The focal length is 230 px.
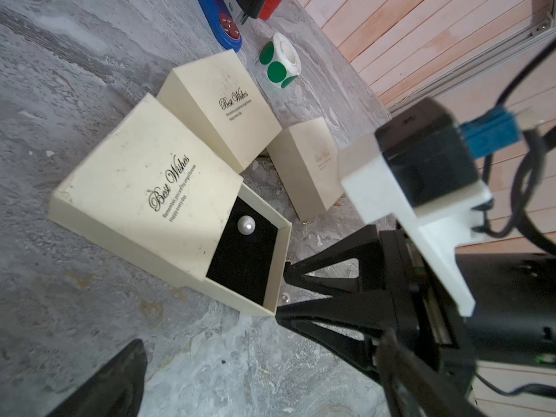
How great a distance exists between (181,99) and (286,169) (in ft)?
0.41

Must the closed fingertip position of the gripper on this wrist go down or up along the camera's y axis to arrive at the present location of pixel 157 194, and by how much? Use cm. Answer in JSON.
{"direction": "up", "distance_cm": 6.0}

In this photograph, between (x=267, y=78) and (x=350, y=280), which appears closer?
(x=350, y=280)

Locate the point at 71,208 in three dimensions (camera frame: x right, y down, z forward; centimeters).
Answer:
(-9.0, 0.0, 9.5)

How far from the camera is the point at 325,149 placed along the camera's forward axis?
284mm

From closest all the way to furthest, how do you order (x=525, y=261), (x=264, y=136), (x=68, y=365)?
1. (x=68, y=365)
2. (x=525, y=261)
3. (x=264, y=136)

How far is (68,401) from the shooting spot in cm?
5.9

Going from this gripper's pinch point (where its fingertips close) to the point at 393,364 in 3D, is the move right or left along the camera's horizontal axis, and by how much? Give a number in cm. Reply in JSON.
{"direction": "right", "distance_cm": 4.8}

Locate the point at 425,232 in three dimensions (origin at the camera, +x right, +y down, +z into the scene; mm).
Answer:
(61, 9, 103)

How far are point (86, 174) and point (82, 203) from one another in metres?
0.01

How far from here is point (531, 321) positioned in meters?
0.12

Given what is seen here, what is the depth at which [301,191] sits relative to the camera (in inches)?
9.98

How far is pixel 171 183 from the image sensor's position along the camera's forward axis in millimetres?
129

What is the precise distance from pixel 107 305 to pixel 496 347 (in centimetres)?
19.9

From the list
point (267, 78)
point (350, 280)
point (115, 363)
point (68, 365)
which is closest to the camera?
point (115, 363)

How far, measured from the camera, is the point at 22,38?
12.5 cm

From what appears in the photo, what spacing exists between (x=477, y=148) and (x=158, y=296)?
0.17 metres

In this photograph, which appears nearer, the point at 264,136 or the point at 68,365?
the point at 68,365

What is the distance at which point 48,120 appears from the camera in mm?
123

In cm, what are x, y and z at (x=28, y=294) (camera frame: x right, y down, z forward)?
(-11.7, 3.7, 10.0)

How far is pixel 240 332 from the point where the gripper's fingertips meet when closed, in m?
0.09

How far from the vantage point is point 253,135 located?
0.19 m

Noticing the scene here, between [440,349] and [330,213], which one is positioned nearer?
[440,349]

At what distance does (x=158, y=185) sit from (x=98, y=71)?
9.7 centimetres

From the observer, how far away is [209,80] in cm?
17.4

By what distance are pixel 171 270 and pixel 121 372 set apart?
0.187 ft

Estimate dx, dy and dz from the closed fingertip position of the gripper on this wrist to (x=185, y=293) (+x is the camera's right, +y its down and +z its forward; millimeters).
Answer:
(-56, 1, 58)
